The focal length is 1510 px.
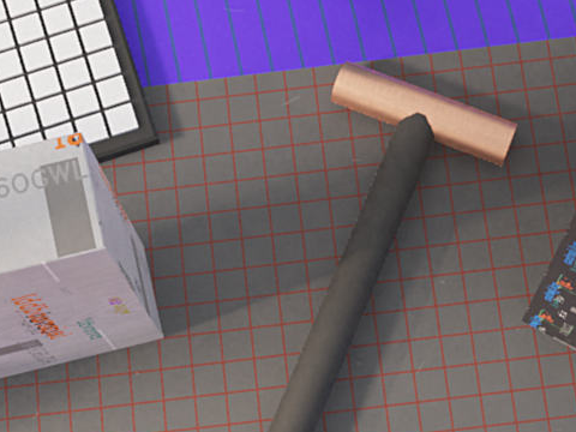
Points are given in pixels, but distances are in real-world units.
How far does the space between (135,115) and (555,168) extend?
0.256 metres

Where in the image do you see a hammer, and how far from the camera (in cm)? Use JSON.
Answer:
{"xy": [360, 265], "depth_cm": 87.2}

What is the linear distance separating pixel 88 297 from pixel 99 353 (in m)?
0.134

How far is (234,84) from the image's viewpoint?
0.933 metres

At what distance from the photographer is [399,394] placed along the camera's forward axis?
87.6cm

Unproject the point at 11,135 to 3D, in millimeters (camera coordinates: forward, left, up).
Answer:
(916, 167, 49)

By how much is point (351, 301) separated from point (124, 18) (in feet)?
0.777

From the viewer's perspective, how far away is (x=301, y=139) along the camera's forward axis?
0.921 meters

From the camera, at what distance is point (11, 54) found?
92.7cm

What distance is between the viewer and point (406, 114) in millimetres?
897

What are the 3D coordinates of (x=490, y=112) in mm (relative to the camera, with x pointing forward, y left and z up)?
(920, -124, 63)

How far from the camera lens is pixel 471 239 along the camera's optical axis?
899mm

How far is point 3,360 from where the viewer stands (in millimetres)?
849

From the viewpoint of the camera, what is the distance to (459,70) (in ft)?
3.047
